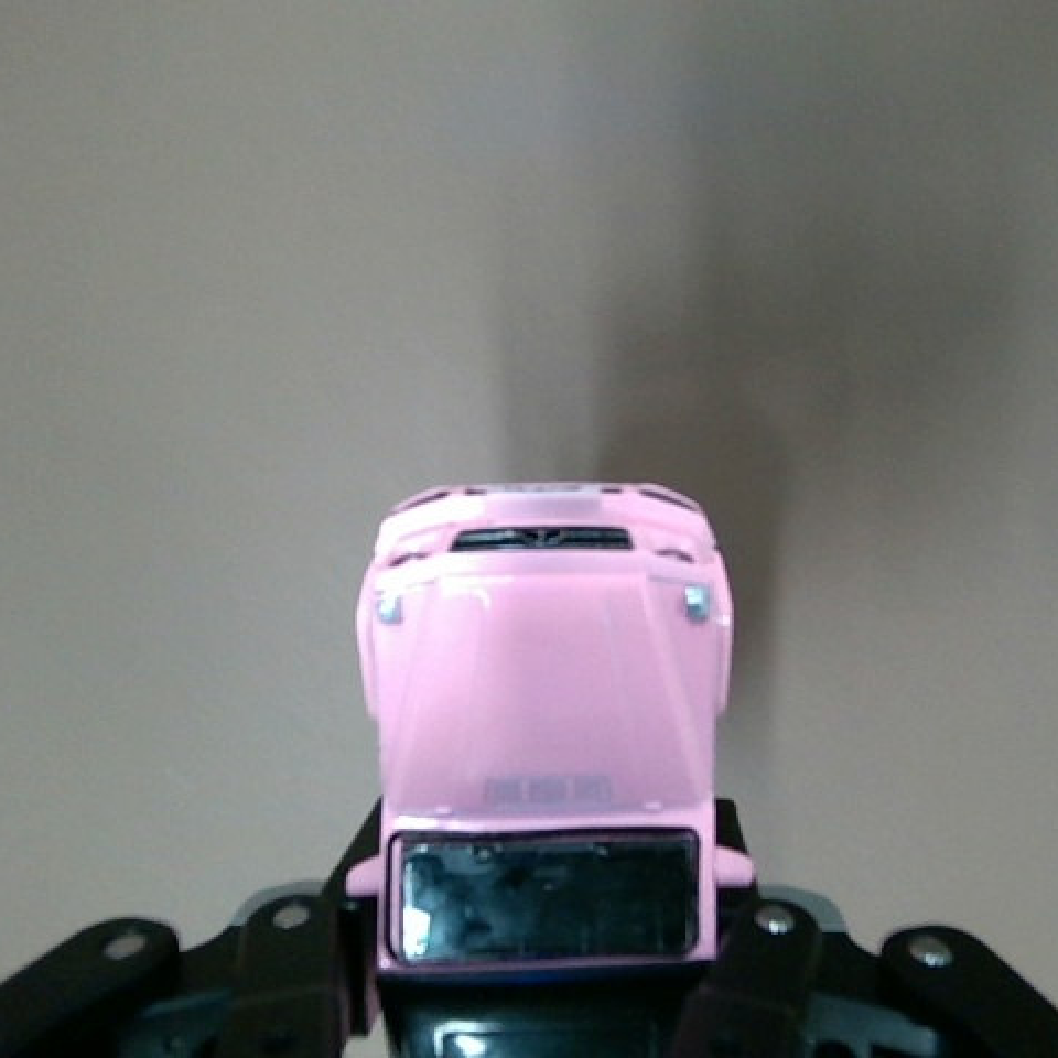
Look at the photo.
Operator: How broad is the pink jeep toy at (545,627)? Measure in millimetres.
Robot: 47 millimetres
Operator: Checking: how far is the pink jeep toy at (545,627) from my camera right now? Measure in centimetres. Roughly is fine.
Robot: It's 11 centimetres away.
